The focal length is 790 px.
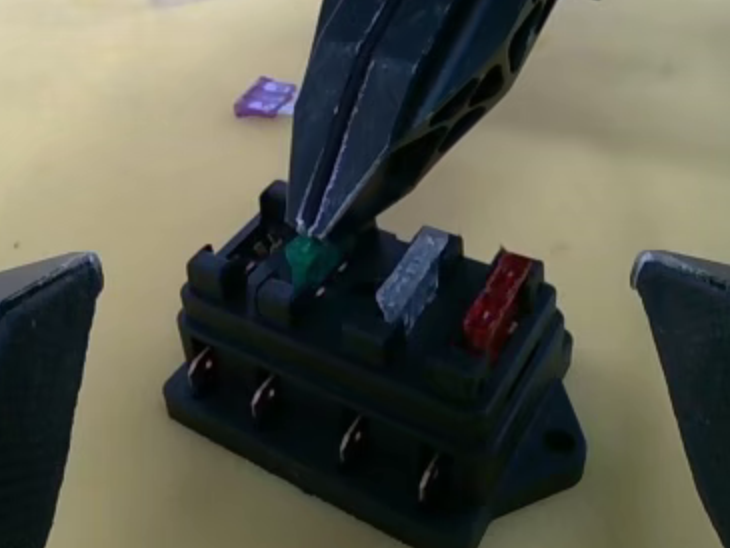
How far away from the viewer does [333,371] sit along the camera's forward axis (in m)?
0.134

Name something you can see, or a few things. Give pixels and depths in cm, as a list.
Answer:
- fuse box (373, 391): 13.1 cm
- green fuse (309, 259): 13.4 cm

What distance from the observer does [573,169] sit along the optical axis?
21.0 centimetres

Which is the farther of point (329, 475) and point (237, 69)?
point (237, 69)

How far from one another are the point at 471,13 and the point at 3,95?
18.0cm

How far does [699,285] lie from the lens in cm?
9.3

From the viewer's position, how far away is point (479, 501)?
0.135 metres

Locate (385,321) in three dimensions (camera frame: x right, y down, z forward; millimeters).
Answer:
(3, 8, 130)

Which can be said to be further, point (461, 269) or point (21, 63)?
point (21, 63)

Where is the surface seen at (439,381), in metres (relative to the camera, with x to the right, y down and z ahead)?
(0.011, 0.017, 0.126)

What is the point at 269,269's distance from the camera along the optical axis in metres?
0.140

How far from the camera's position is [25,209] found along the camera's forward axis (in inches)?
7.90

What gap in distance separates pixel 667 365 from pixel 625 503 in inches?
1.96

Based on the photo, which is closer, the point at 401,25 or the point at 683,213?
the point at 401,25

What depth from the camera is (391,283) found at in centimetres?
13.3

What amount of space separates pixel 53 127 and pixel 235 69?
0.202 feet

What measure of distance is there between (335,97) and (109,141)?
0.393 feet

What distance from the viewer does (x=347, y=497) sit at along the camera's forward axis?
0.139 m
